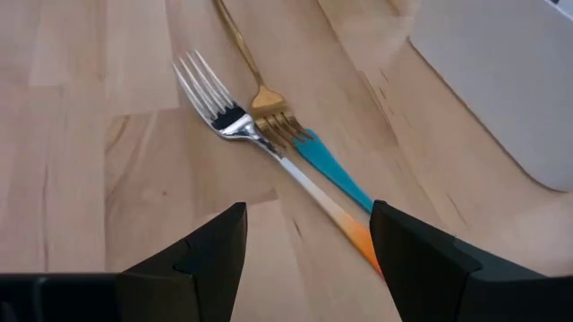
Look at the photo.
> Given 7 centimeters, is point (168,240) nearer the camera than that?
Nope.
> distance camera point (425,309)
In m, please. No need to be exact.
Roughly 0.07 meters.
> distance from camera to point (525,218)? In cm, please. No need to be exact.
18 centimeters, roughly.
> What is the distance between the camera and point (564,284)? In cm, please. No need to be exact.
Looks like 4 centimeters.
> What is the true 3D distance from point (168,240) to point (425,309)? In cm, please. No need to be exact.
12 centimeters or so.
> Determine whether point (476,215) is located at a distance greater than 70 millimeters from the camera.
Yep.
